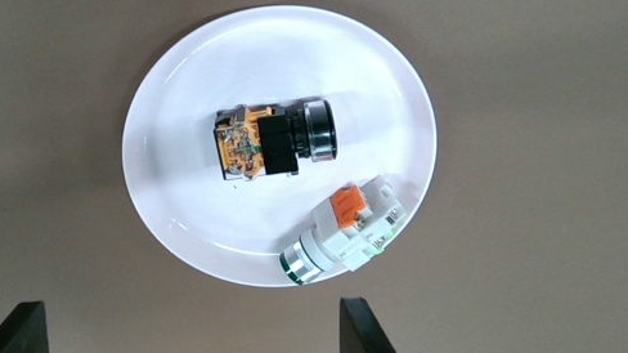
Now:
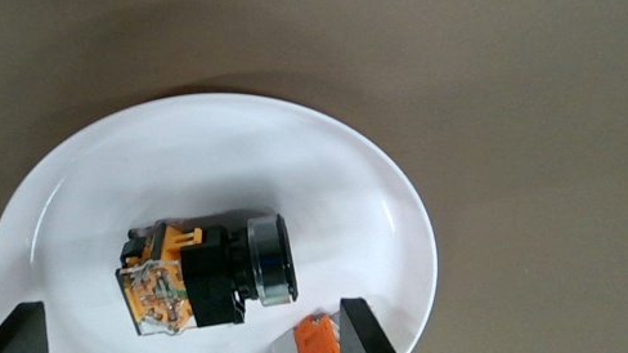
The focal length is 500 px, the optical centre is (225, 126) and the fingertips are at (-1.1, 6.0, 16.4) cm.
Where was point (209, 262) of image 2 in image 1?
[278, 126]
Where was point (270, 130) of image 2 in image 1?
[324, 39]
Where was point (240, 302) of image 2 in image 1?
[297, 158]
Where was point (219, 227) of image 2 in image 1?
[283, 108]
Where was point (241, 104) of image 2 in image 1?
[304, 18]
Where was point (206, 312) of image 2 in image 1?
[273, 161]
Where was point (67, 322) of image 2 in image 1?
[165, 183]
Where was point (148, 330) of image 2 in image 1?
[230, 176]
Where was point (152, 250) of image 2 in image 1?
[237, 120]
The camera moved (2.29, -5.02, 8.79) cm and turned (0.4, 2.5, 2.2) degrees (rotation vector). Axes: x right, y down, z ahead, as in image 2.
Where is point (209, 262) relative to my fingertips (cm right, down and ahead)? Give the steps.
In image 1: (278, 126)
Lens distortion: small
Without the rotation = (278, 126) rotated by (-0.4, -2.5, -2.2) degrees = (256, 128)
Shift in y = 128 − 262 = -134 px
Pixels from centre = 128 − 126 = 2 px
Depth = (focal length × move down − pixels from centre × move ahead) / shift = (500 × (-5.02) − 2 × 8.79) / (-134) = (-2510 − 17.58) / (-134) = -2527.58 / (-134) = 18.9 cm
Right of the camera = (x − centre x) × depth / focal length = (209 − 225) × 18.9 / 500 = -0.6 cm
Down from the camera = (y − centre y) × depth / focal length = (262 − 126) × 18.9 / 500 = 5.1 cm
From the fingertips = (right, down, depth) − fingertips = (-0.6, 5.1, 18.9) − (-1.1, 6.0, 16.4) = (0.5, -0.9, 2.5) cm
If I closed now, would that point be between the fingertips? no
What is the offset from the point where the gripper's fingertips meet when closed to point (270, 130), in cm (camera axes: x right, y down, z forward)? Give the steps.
In image 1: (324, 39)
Lens distortion: small
Without the rotation = (324, 39) rotated by (-0.4, -2.5, -2.2) degrees = (298, 40)
Shift in y = 40 − 130 = -90 px
Pixels from centre = 40 − 126 = -86 px
Depth = (focal length × move down − pixels from centre × move ahead) / shift = (500 × (-5.02) − (-86) × 8.79) / (-90) = (-2510 − (-755.94)) / (-90) = -1754.06 / (-90) = 19.5 cm
Right of the camera = (x − centre x) × depth / focal length = (270 − 225) × 19.5 / 500 = 1.8 cm
Down from the camera = (y − centre y) × depth / focal length = (130 − 126) × 19.5 / 500 = 0.2 cm
From the fingertips = (right, down, depth) − fingertips = (1.8, 0.2, 19.5) − (-1.1, 6.0, 16.4) = (2.9, -5.8, 3.1) cm
If I closed now, would that point be between the fingertips? no
